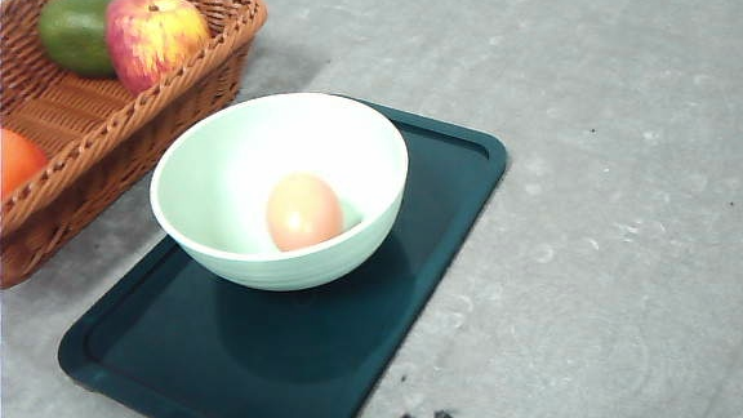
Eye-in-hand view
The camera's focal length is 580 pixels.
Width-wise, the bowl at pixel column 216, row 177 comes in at 12.2 cm.
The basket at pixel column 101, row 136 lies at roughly 33.0 cm from the camera.
